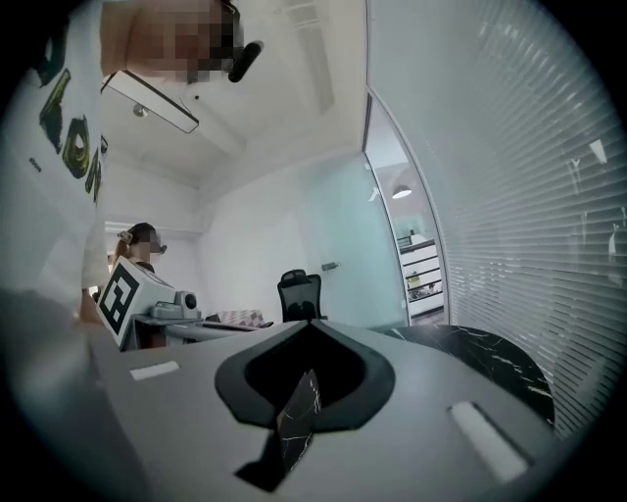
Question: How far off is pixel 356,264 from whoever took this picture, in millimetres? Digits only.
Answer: 1488

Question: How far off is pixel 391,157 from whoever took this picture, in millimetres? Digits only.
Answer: 1508

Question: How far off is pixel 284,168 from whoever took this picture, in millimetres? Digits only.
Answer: 1664

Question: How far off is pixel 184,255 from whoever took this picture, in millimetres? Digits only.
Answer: 1821

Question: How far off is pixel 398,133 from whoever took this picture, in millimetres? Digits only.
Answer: 767

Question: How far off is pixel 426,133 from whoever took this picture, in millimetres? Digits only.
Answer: 524

